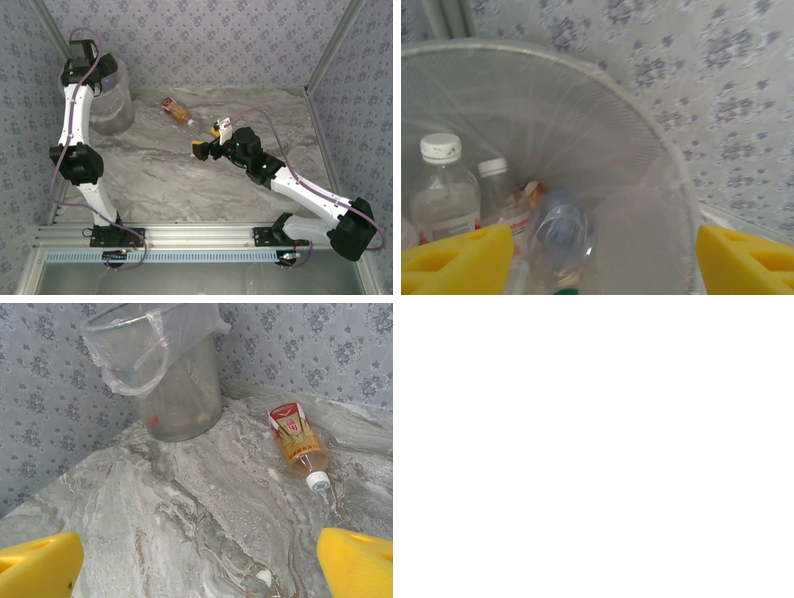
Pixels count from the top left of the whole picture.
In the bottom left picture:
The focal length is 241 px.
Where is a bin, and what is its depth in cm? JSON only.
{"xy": [172, 377], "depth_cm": 45.1}
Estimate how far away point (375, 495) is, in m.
0.357
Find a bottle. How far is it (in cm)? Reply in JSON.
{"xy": [298, 437], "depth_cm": 39.7}
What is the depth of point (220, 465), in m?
0.487
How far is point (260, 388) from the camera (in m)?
0.661
